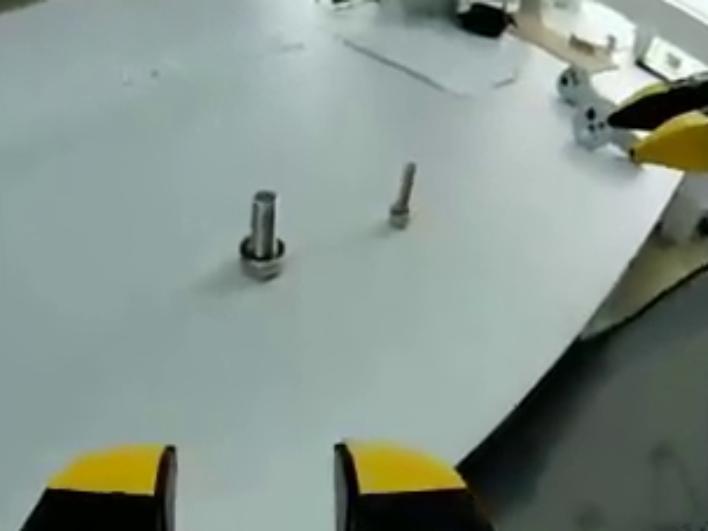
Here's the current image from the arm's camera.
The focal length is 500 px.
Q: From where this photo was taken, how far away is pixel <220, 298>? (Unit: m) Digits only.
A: 0.357
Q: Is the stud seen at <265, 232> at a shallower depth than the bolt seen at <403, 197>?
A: yes
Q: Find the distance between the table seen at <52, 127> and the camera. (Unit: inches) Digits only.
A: 19.1
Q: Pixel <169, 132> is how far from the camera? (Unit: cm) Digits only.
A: 50.5
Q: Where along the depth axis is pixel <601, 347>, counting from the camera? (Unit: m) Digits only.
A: 0.383
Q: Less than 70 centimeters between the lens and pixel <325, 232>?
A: yes
